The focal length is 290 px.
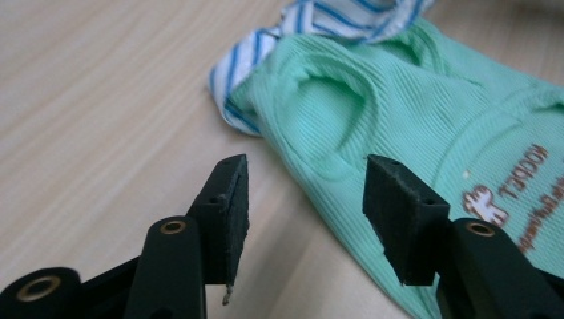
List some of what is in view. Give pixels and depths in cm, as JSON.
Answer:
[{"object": "green garment", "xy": [414, 140], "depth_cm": 16.1}]

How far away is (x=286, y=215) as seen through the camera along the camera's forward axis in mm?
149

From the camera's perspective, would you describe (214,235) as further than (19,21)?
No

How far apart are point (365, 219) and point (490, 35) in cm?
18.8

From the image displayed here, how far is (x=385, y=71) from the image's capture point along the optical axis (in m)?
0.156

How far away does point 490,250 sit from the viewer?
5.8 centimetres

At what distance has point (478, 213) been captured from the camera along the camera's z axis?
154 mm

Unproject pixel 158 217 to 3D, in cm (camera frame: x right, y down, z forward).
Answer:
(-6.2, 3.0, 14.6)

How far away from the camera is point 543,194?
16.1cm

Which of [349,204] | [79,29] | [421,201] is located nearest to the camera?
[421,201]

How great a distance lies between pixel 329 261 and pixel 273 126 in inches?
2.84

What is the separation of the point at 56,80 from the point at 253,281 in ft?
0.572

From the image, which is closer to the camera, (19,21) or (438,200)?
(438,200)

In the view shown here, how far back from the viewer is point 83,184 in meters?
0.152

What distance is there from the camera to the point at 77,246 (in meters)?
0.138

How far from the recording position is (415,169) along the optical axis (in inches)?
6.07

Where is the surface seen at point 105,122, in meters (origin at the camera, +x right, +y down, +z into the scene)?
(-0.103, -0.021, 0.169)

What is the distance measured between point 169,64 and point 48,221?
11.4cm
